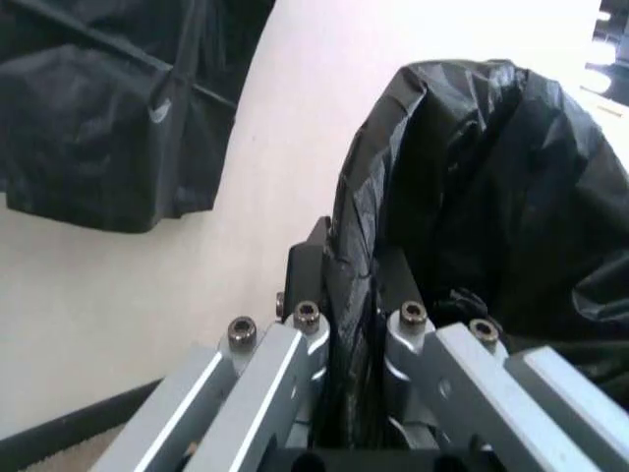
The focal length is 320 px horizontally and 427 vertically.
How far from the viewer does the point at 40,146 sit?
0.923 feet

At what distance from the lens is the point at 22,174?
0.923 feet

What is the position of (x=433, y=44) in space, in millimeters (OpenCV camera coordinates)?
(343, -414, 900)

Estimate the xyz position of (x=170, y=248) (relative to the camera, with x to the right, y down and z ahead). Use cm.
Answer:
(-23.6, 1.2, 52.1)

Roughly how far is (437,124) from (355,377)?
3.54 inches

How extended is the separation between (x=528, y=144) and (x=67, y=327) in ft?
1.820

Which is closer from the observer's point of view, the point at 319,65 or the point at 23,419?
the point at 23,419

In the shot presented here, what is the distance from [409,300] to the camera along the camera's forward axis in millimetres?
99

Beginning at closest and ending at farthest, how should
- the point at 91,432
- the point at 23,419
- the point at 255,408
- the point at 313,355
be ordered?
the point at 255,408 → the point at 313,355 → the point at 23,419 → the point at 91,432

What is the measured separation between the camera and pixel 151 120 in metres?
0.317

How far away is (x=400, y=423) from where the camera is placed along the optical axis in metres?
0.096

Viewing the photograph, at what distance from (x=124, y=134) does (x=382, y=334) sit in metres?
0.310

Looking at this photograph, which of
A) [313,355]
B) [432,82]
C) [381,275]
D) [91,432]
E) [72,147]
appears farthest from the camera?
[91,432]

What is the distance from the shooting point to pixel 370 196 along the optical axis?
0.110 metres

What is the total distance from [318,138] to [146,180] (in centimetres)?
42.5

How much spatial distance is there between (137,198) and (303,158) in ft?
1.320

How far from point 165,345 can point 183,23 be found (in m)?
0.444

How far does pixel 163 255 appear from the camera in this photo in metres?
0.516

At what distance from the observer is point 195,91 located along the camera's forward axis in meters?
0.405

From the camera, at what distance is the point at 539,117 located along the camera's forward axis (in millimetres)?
162

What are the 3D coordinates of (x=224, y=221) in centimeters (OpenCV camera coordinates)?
(-16.4, -2.3, 58.6)

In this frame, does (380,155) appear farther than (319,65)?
No

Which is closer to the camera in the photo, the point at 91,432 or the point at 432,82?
the point at 432,82
